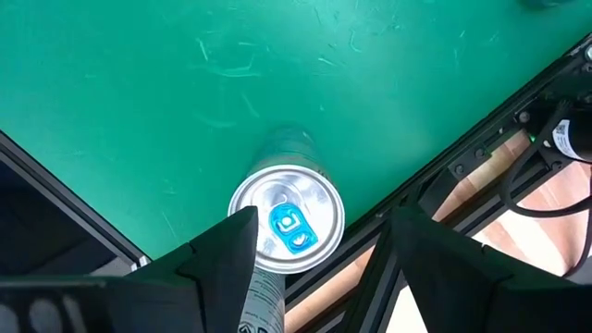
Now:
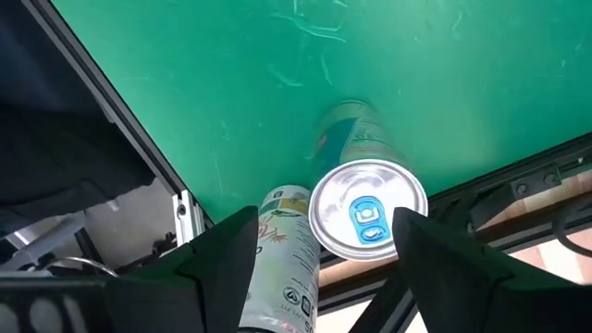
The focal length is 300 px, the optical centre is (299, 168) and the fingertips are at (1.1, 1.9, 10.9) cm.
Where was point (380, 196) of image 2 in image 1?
[296, 201]
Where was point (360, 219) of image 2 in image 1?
[282, 229]
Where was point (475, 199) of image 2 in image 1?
[421, 190]
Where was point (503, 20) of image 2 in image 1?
[391, 28]
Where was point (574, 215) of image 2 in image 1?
[515, 183]
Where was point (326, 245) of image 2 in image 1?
[258, 265]
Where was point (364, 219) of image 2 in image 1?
[287, 228]
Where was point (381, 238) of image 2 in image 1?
[310, 243]
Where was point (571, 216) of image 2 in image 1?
[512, 184]
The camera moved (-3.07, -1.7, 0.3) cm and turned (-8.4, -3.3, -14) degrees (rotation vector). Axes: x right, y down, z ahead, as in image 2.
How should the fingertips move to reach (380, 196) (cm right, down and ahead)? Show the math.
Match in image 1: (296, 201)
Lens distortion: small
With the camera's turn undone = (296, 201) rotated by (8.4, 3.3, 14) degrees = (311, 158)
Disparity in x = 311 - 380 = -69 px
Pixels from centre = 311 - 299 = 12 px
Depth = (focal length × move right - pixels from centre × move ahead) / disparity = (300 × (-3.07) - 12 × 0.3) / (-69) = (-921 - 3.6) / (-69) = -924.6 / (-69) = 13.4 cm
Right of the camera = (x - centre x) × depth / focal length = (380 - 299) × 13.4 / 300 = 3.6 cm
Down from the camera = (y - centre y) × depth / focal length = (196 - 168) × 13.4 / 300 = 1.3 cm
From the fingertips = (right, down, depth) - fingertips = (3.6, 1.3, 13.4) - (1.1, 1.9, 10.9) = (2.5, -0.6, 2.5) cm
Would the fingertips close on that exact spot? no
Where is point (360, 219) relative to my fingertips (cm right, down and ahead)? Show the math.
Match in image 1: (282, 229)
Lens distortion: small
With the camera's turn undone = (282, 229) rotated by (8.4, 3.3, 14) degrees = (291, 181)
Disparity in x = 291 - 360 = -69 px
Pixels from centre = 291 - 299 = -8 px
Depth = (focal length × move right - pixels from centre × move ahead) / disparity = (300 × (-3.07) - (-8) × 0.3) / (-69) = (-921 - (-2.4)) / (-69) = -918.6 / (-69) = 13.3 cm
Right of the camera = (x - centre x) × depth / focal length = (360 - 299) × 13.3 / 300 = 2.7 cm
Down from the camera = (y - centre y) × depth / focal length = (219 - 168) × 13.3 / 300 = 2.3 cm
From the fingertips = (right, down, depth) - fingertips = (2.7, 2.3, 13.3) - (1.1, 1.9, 10.9) = (1.6, 0.4, 2.4) cm
Would the fingertips close on that exact spot? no
